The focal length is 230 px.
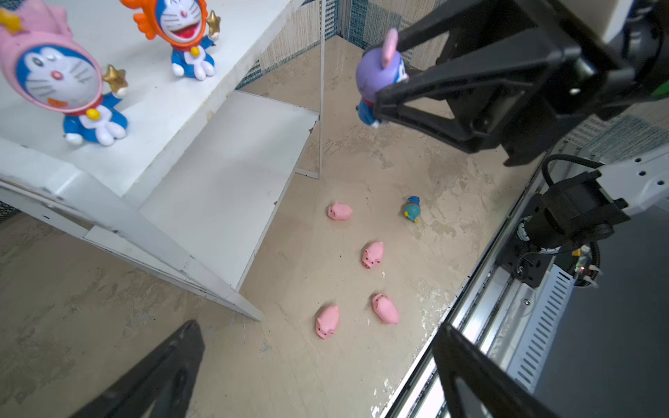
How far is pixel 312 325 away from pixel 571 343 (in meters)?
0.413

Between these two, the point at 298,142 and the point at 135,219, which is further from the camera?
the point at 298,142

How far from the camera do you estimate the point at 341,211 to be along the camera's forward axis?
0.455 m

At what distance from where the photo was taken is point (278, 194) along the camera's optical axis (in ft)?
1.011

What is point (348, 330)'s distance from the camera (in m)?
0.379

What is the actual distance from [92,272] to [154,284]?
11.8 centimetres

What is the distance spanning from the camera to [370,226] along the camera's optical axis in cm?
46.8

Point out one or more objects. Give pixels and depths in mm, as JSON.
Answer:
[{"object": "purple figurine", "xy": [375, 70], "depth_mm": 130}]

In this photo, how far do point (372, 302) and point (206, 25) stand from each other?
15.44 inches

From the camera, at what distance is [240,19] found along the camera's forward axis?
0.182 meters

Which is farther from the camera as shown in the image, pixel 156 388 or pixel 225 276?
pixel 225 276

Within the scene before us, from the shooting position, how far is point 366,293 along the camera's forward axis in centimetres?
40.6

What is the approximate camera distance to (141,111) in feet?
0.428

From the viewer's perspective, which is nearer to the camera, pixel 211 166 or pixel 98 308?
pixel 211 166

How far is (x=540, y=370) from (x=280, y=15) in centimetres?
55.2

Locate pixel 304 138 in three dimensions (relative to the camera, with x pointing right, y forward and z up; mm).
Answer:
(-26, 357, 90)

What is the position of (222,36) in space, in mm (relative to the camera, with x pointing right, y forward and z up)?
(-71, 169, 112)

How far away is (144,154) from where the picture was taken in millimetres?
115
